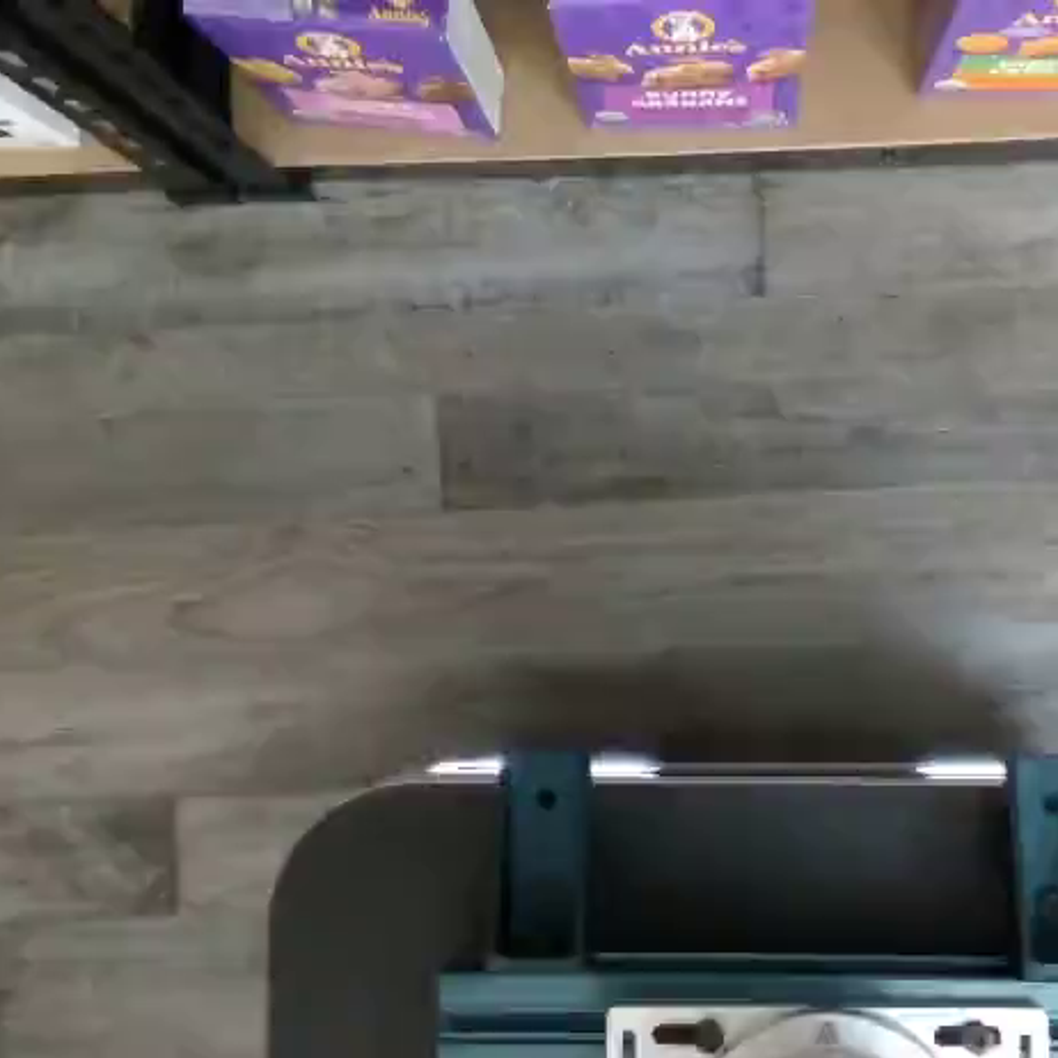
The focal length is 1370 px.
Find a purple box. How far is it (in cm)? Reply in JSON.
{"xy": [344, 62], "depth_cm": 78.2}
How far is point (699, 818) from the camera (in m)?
0.648
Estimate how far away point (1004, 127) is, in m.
0.920
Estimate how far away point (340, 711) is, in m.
0.994
